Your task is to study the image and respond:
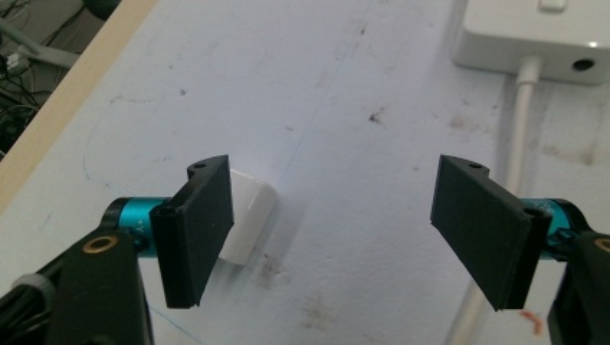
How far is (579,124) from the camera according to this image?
17.7 cm

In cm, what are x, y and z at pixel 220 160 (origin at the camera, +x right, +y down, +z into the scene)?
(-2.8, -0.4, 10.5)

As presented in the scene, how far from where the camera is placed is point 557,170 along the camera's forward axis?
0.561 ft

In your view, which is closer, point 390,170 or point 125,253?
point 125,253

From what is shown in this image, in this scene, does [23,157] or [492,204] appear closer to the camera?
[492,204]

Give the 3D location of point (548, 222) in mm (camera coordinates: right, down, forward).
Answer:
(54, 11, 68)

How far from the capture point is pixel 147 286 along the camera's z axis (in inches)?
7.92

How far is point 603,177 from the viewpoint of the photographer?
165mm

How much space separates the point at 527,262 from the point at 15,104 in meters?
1.843

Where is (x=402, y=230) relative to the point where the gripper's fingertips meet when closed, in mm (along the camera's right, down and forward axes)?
(45, 28, 66)

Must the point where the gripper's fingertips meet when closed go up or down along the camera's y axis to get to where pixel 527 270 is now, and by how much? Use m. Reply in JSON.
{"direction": "down", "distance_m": 0.017}

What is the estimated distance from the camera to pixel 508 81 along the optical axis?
0.642ft

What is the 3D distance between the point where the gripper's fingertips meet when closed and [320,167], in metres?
0.092

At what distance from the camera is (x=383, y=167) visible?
0.636 ft

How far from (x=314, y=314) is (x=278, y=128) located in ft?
0.401

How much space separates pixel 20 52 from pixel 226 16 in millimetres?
1771

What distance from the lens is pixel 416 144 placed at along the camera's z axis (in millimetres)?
195

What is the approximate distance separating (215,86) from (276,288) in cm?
16.1

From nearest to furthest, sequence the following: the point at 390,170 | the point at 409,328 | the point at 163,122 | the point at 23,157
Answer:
the point at 409,328 < the point at 390,170 < the point at 163,122 < the point at 23,157

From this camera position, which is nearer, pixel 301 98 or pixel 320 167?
pixel 320 167

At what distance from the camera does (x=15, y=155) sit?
0.287 meters

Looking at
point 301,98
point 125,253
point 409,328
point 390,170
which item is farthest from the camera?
point 301,98

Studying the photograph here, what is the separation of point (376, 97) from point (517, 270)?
0.159 meters

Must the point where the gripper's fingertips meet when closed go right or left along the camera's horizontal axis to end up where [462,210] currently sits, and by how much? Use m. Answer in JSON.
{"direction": "right", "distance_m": 0.037}

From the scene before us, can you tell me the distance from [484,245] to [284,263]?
0.125 meters

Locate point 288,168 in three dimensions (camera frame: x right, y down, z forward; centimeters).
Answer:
(-1.0, -0.1, 20.8)

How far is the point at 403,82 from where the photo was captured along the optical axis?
212mm
